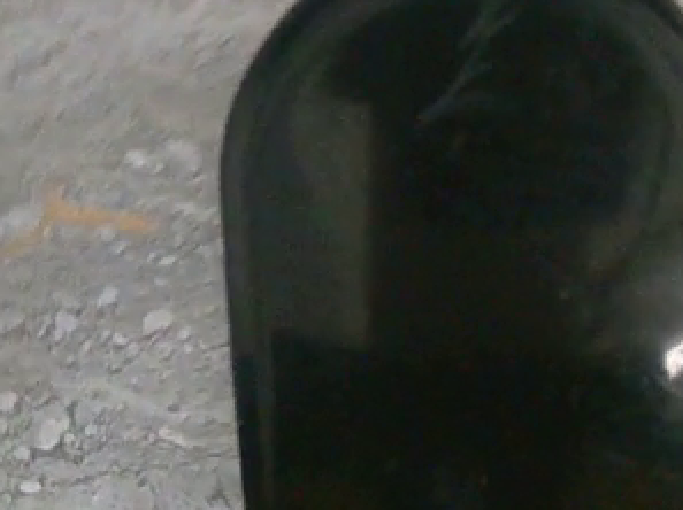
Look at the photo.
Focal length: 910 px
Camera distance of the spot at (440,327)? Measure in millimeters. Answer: The spot at (440,327) sits 45 millimeters from the camera.
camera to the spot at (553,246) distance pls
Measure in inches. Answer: Looking through the camera, the spot at (553,246) is about 1.7 inches away.
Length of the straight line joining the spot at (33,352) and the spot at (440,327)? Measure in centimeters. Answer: A string stretched from the spot at (33,352) to the spot at (440,327) would measure 10.2 centimeters.
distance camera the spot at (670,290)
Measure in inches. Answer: From the lens, the spot at (670,290) is about 1.7 inches away.
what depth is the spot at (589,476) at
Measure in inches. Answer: The spot at (589,476) appears at a camera distance of 1.8 inches.
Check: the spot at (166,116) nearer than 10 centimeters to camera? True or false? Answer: False
